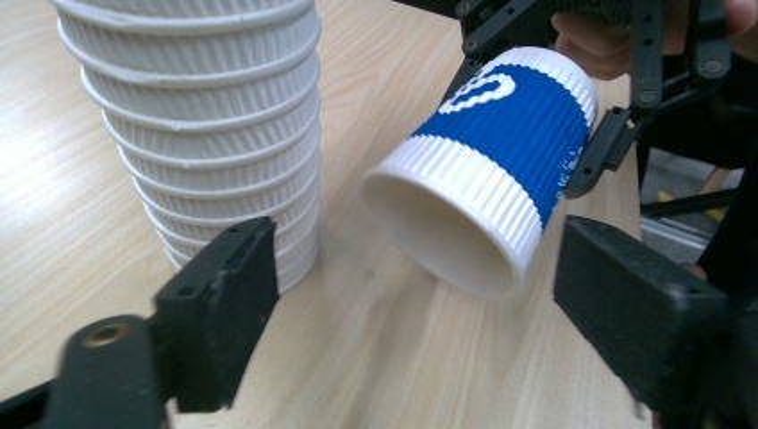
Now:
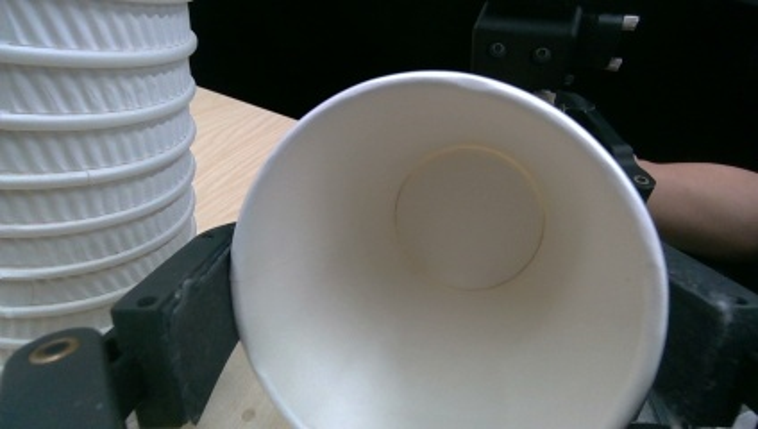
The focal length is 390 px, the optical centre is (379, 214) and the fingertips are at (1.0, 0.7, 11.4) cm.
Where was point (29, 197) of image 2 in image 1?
[193, 44]
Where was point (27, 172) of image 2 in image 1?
[191, 16]
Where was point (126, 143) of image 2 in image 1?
out of view
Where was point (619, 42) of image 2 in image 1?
out of view
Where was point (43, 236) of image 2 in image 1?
[206, 87]
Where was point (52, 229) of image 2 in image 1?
[213, 80]
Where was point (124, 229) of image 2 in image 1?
[269, 83]
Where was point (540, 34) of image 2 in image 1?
out of view
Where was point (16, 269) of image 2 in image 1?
[188, 121]
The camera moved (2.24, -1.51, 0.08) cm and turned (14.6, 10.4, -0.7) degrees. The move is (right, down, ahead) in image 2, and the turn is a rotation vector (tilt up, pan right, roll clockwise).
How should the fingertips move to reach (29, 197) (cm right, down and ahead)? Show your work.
Match in image 1: (193, 44)
Lens distortion: small
With the camera's turn undone = (193, 44) rotated by (-14.6, -10.4, 0.7) degrees = (118, 139)
Parallax in x = 118 - 29 = 89 px
Pixels from centre = 118 - 379 = -261 px
Depth = (focal length × move right - pixels from centre × move ahead) / parallax = (390 × 2.24 - (-261) × 0.08) / 89 = (873.6 - (-20.88)) / 89 = 894.48 / 89 = 10.1 cm
Right of the camera = (x - centre x) × depth / focal length = (29 - 379) × 10.1 / 390 = -9.1 cm
Down from the camera = (y - centre y) × depth / focal length = (197 - 214) × 10.1 / 390 = -0.4 cm
From the fingertips = (right, down, depth) - fingertips = (-9.1, -0.4, 10.1) - (1.0, 0.7, 11.4) = (-10.1, -1.1, -1.3) cm
Is that point where the fingertips would close? no
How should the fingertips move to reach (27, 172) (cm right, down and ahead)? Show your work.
Match in image 1: (191, 16)
Lens distortion: small
With the camera's turn undone = (191, 16) rotated by (-14.6, -10.4, 0.7) degrees = (120, 113)
Parallax in x = 120 - 27 = 93 px
Pixels from centre = 120 - 379 = -259 px
Depth = (focal length × move right - pixels from centre × move ahead) / parallax = (390 × 2.24 - (-259) × 0.08) / 93 = (873.6 - (-20.72)) / 93 = 894.32 / 93 = 9.6 cm
Right of the camera = (x - centre x) × depth / focal length = (27 - 379) × 9.6 / 390 = -8.7 cm
Down from the camera = (y - centre y) × depth / focal length = (172 - 214) × 9.6 / 390 = -1.0 cm
From the fingertips = (right, down, depth) - fingertips = (-8.7, -1.0, 9.6) - (1.0, 0.7, 11.4) = (-9.7, -1.7, -1.8) cm
Is that point where the fingertips would close? no
